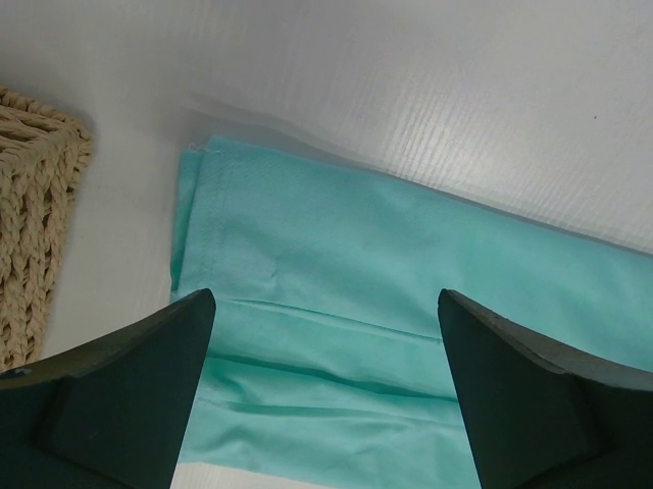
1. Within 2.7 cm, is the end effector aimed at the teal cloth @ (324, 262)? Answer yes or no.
No
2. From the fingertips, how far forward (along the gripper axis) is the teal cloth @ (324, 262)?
About 5 cm, forward only.
